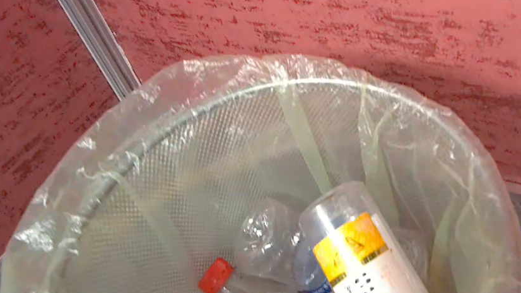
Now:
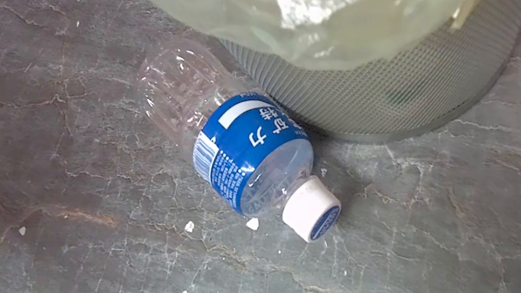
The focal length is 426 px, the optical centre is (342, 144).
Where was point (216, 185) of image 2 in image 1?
out of view
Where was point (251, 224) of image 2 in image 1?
out of view
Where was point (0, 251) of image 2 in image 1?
out of view
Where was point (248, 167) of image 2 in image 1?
out of view
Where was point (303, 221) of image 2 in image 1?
out of view
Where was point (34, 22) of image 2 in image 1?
out of view
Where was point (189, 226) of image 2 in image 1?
out of view
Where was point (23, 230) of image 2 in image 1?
out of view
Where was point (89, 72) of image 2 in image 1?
out of view
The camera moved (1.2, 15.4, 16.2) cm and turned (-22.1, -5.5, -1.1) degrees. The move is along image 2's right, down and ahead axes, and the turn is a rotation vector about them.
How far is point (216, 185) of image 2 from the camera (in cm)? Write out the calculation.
In image 1: out of view, so can't triangulate
Depth ≈ 26.0 cm
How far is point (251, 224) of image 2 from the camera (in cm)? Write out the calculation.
In image 1: out of view, so can't triangulate
Depth ≈ 29.7 cm
